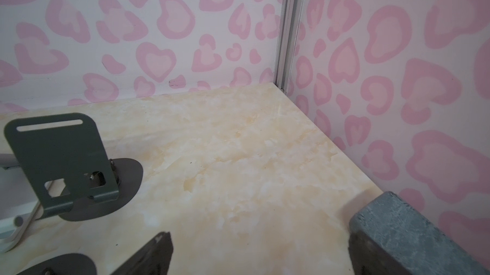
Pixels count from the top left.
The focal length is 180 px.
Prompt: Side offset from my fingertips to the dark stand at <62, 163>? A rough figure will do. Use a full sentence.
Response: Seen from the wrist camera, the dark stand at <62, 163> is offset from the fingertips by 183 mm left.

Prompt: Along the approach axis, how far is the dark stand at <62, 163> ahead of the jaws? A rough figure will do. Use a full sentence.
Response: Ignoring sideways offset, the dark stand at <62, 163> is ahead of the fingertips along the gripper's pointing direction by 76 mm.

